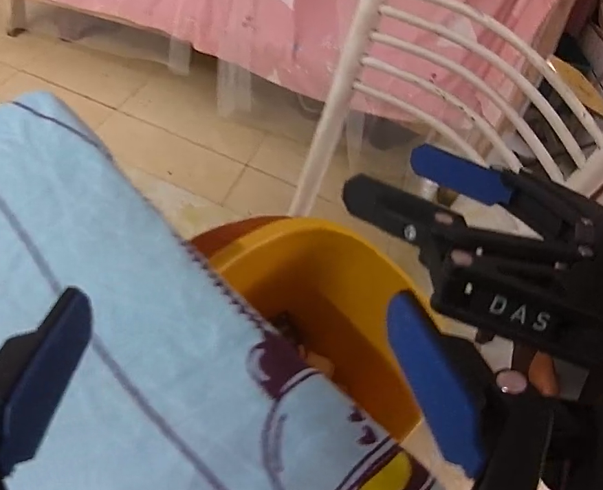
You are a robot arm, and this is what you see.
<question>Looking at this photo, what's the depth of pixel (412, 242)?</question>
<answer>about 0.150 meters</answer>
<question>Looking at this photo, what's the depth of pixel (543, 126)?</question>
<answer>about 1.801 meters</answer>
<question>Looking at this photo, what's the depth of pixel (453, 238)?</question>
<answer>about 0.137 meters</answer>
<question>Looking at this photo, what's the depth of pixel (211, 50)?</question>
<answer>about 1.195 meters</answer>
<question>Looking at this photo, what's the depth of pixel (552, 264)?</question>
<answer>about 0.134 meters</answer>
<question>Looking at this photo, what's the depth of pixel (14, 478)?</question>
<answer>about 0.139 meters</answer>
